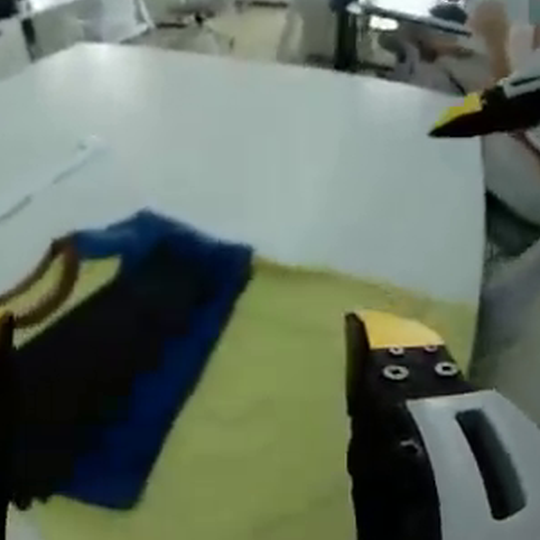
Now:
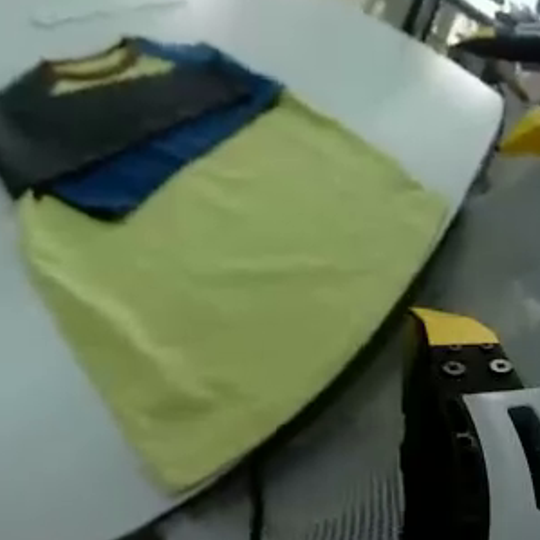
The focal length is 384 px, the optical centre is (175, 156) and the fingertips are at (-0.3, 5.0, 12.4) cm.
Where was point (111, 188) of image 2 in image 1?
[112, 472]
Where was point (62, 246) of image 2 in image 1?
out of view
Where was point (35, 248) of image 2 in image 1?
out of view
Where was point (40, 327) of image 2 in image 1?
out of view
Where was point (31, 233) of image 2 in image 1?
[55, 537]
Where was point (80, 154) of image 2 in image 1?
[67, 433]
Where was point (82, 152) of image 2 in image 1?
[64, 435]
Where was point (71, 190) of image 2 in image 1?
[74, 484]
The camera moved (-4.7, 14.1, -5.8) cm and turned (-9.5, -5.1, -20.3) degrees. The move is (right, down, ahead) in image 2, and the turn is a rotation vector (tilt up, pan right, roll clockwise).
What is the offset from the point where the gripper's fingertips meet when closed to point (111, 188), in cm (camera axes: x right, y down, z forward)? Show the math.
Match in image 1: (112, 472)
Lens distortion: too large to triangulate
Estimated depth ≈ 30.6 cm
Right of the camera = (x − centre x) × depth ÷ focal length = (111 − 175) × 30.6 ÷ 384 = -5.1 cm
Down from the camera = (y − centre y) × depth ÷ focal length = (188 − 156) × 30.6 ÷ 384 = 2.6 cm
Offset = (right, down, depth) − fingertips = (-5.1, 2.6, 30.6) − (-0.3, 5.0, 12.4) = (-4.8, -2.4, 18.2) cm
Would the fingertips close on that exact spot? no
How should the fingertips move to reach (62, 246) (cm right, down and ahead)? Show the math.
Match in image 1: out of view, so can't triangulate
Estimated depth ≈ 25.7 cm
Right of the camera ≈ -8.0 cm
Down from the camera ≈ 6.4 cm
Offset = (right, down, depth) − fingertips = (-8.0, 6.4, 25.7) − (-0.3, 5.0, 12.4) = (-7.7, 1.4, 13.3) cm
Would the fingertips close on that exact spot? no
